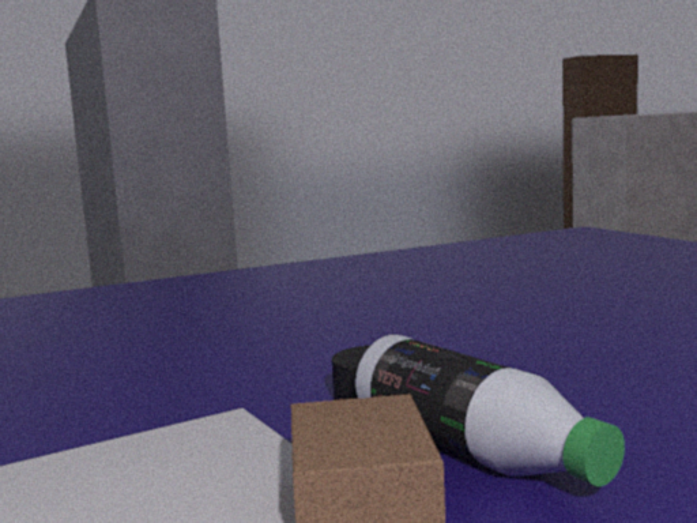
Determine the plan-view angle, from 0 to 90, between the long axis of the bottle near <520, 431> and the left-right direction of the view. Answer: About 55°
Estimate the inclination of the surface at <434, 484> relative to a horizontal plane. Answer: About 90°
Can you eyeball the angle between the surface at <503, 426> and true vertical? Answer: About 17°
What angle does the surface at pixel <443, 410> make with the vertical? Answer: About 12°
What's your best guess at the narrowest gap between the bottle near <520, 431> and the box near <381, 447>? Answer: About 0.5 inches
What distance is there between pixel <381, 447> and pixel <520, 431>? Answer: About 3.1 inches
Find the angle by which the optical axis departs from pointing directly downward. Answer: About 80°
